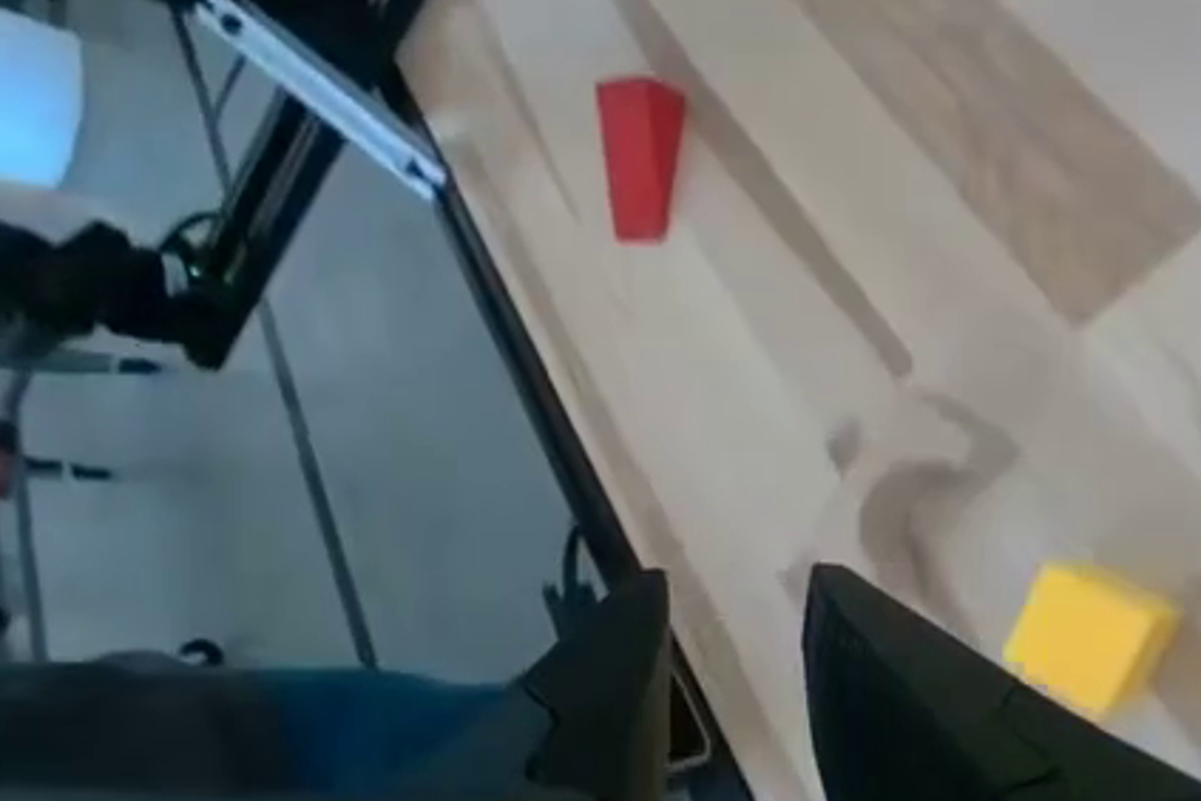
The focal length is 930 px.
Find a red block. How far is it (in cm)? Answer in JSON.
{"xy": [643, 103], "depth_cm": 37.2}
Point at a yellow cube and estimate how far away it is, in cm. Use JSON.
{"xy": [1097, 626], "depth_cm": 23.2}
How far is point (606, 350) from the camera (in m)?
0.408
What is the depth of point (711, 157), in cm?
37.1
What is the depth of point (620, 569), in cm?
39.1
